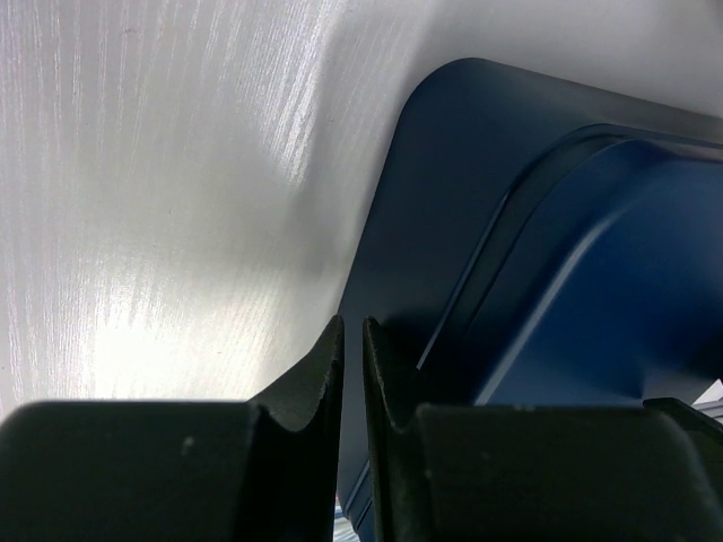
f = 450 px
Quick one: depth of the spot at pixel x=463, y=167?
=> The depth of the spot at pixel x=463, y=167 is 0.114 m.
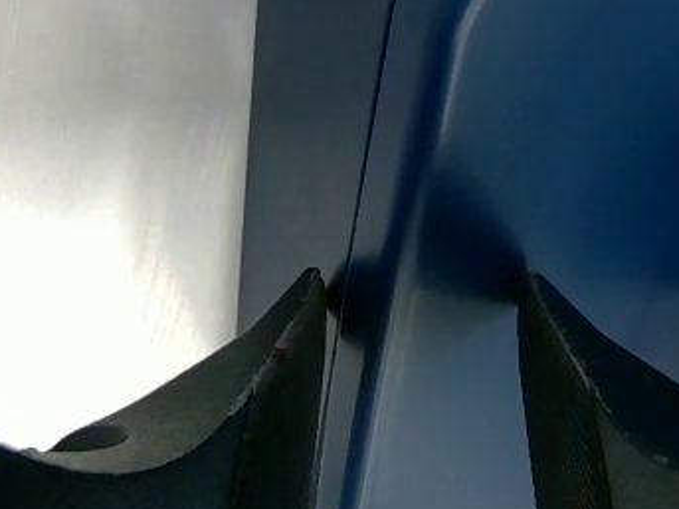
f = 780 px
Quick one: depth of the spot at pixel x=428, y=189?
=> The depth of the spot at pixel x=428, y=189 is 0.120 m.
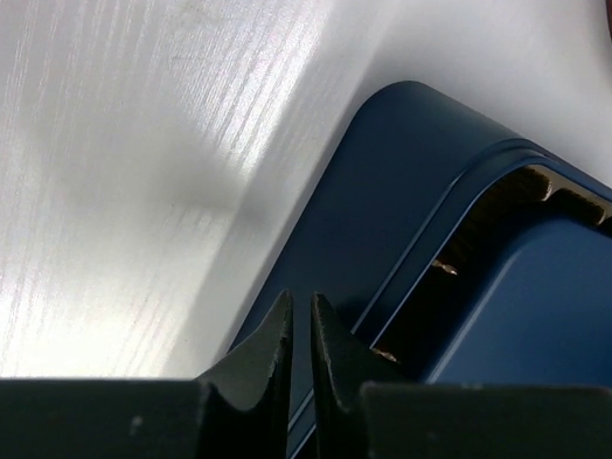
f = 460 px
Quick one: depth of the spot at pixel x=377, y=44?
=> The depth of the spot at pixel x=377, y=44 is 0.150 m.
